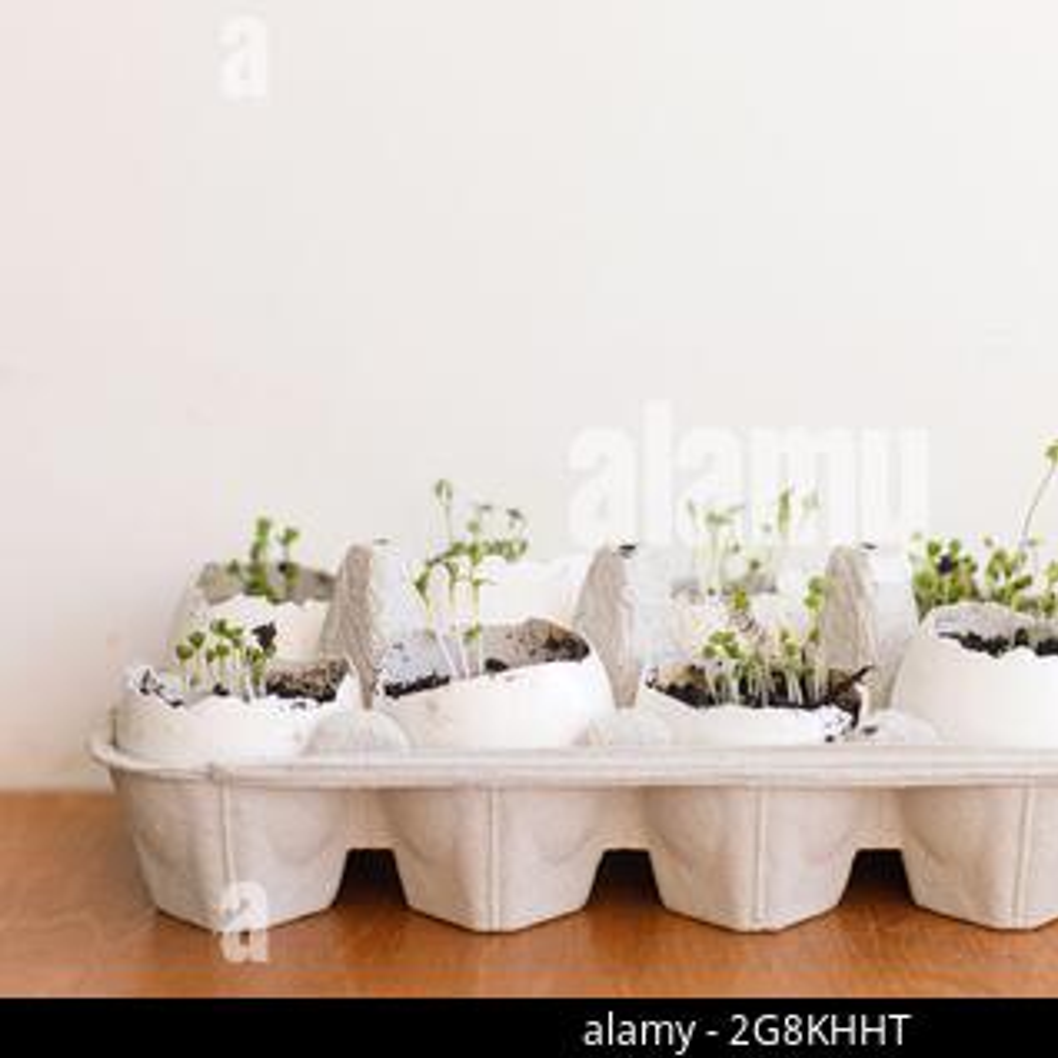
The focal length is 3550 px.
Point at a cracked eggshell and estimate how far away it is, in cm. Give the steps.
Position in the image: (221, 726)
Endpoints: (114, 733), (357, 703)
Span in pixels = sqrt((357 - 114)**2 + (733 - 703)**2) = 245 px
True span ~ 4.6 cm
Distance = focal length * true span / span in pixels = 3550 * 4.6 / 245 = 66.7 cm
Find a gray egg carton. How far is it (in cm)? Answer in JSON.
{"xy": [743, 826], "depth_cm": 67.0}
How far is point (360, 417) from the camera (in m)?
0.76
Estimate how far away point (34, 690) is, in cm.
77.2
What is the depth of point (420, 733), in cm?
68.0
